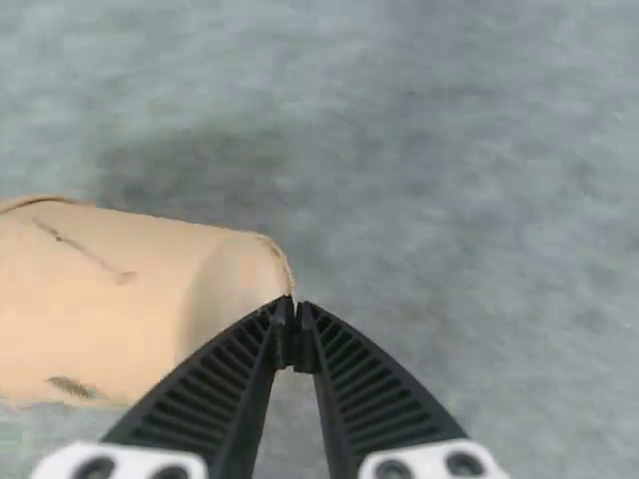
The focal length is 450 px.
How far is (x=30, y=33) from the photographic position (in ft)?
0.670

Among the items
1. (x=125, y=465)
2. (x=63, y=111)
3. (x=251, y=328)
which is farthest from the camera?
(x=63, y=111)

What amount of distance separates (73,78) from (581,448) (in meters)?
0.289

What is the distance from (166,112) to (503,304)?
7.02 inches

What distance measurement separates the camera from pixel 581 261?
211mm

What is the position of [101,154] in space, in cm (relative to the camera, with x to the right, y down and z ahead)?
(-10.2, -3.9, 20.4)

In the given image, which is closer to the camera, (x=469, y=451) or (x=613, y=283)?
(x=469, y=451)

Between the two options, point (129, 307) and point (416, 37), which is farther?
point (416, 37)

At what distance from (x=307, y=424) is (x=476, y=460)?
0.468 ft

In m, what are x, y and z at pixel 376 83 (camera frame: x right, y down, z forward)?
(0.023, -0.073, 0.209)

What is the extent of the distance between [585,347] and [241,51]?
0.210 metres

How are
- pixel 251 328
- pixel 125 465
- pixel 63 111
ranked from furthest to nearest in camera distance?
pixel 63 111
pixel 251 328
pixel 125 465

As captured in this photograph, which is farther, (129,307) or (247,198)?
(247,198)

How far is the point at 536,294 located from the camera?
0.688ft

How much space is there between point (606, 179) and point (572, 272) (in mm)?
47

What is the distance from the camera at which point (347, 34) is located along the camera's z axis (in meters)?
0.208

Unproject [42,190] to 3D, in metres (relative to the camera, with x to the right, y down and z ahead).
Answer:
(-0.129, -0.023, 0.203)

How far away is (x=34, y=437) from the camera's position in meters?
0.203

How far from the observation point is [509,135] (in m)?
0.210

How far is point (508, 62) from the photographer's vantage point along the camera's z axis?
8.29 inches

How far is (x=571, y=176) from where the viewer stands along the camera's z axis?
0.211 m

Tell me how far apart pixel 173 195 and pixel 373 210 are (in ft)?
0.302

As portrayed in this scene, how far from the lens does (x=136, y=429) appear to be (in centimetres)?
8.1
